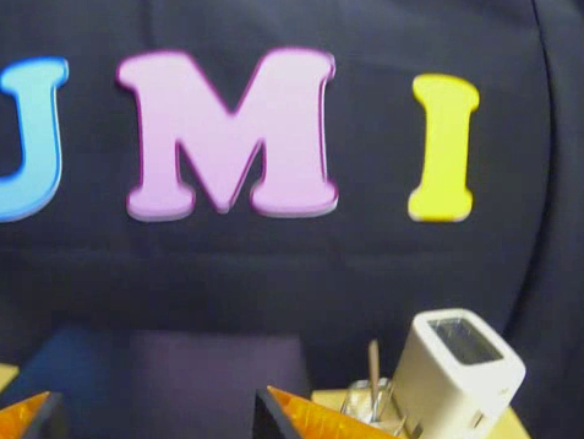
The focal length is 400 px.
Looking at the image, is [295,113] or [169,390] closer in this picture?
[169,390]

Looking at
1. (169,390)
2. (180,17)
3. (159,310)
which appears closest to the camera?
(169,390)

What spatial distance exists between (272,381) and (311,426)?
1.086ft

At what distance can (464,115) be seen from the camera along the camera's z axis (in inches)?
28.52

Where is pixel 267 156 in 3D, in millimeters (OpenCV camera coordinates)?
(-38, -123, 668)

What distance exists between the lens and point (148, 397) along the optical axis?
36.5 cm

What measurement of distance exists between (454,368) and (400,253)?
322 mm

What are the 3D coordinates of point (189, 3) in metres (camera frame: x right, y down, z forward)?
(-0.142, -0.429, 0.568)

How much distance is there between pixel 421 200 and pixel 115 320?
2.178 ft

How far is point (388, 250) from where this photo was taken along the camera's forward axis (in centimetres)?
76.5

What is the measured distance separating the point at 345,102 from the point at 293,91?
9.8cm

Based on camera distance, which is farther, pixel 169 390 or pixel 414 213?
pixel 414 213

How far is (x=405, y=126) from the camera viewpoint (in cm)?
70.8

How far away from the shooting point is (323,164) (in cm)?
69.3

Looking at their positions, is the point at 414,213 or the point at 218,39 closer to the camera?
the point at 218,39

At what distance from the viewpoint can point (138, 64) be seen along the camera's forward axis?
1.897 ft

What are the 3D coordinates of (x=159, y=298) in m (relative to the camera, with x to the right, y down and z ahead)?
(-0.245, 0.174, 0.705)

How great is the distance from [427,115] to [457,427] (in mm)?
607

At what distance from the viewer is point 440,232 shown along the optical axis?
779 mm

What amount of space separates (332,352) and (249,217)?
38.5 centimetres

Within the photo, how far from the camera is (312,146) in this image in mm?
680

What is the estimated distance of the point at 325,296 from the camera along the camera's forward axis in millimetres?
765

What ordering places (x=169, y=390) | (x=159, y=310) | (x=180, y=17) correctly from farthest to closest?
(x=159, y=310), (x=180, y=17), (x=169, y=390)
